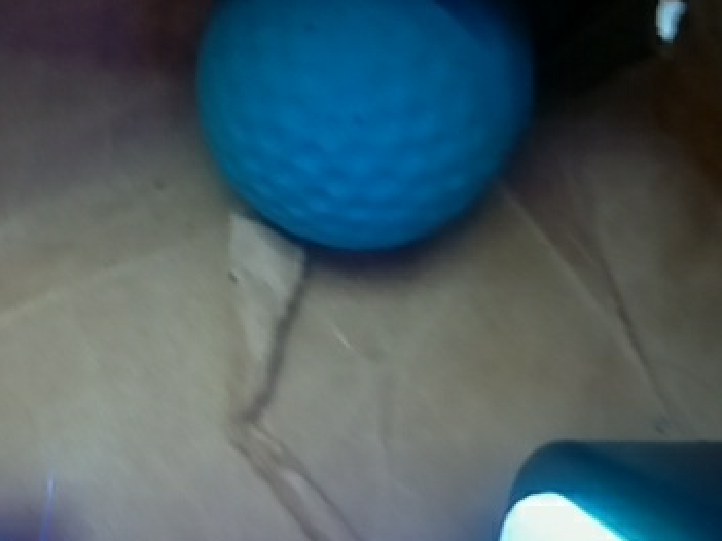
how far away is pixel <319, 517> from the camera in this shot ~82 millimetres
how far away is pixel <587, 50> from the camera in this shot ~98 millimetres
how far away is pixel <155, 11> from the camera in this shot ~90 millimetres
how far away is pixel <496, 214> from the camera in this shot ~106 millimetres
how far away is pixel <480, 299> from the camera in this shot ~100 millimetres
